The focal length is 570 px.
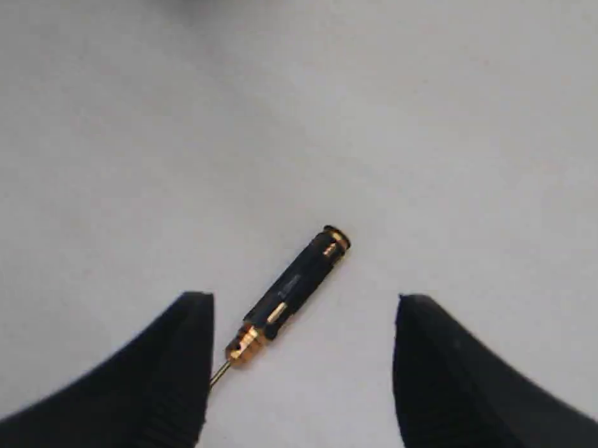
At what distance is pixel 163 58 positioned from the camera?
0.40m

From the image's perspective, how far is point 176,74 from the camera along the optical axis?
390 millimetres

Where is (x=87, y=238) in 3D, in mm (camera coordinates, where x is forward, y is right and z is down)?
(328, -121, 9)

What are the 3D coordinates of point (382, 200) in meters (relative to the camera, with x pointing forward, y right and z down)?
(0.332, 0.048, -0.014)

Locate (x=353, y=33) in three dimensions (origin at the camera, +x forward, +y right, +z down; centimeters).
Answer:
(40.2, 3.9, -13.5)

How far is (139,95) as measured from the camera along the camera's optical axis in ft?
1.25

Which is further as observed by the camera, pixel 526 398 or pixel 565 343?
pixel 565 343

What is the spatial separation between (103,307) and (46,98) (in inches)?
6.46

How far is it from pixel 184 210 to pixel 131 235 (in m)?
0.03

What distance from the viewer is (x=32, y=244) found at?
32.8 centimetres

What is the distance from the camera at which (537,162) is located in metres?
0.34

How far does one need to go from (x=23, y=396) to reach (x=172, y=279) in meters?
0.09

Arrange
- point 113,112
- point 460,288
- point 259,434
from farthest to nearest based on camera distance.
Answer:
point 113,112 > point 460,288 > point 259,434

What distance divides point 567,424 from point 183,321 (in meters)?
0.06

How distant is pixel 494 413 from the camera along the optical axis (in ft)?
0.24

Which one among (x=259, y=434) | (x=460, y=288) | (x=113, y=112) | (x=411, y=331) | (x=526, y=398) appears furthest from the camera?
(x=113, y=112)

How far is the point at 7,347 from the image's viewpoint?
297 mm

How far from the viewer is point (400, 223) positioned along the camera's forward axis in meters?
0.32

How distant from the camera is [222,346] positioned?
0.961ft

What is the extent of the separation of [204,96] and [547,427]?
34.1 cm

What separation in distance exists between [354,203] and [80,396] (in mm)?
266

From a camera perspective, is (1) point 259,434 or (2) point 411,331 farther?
(1) point 259,434
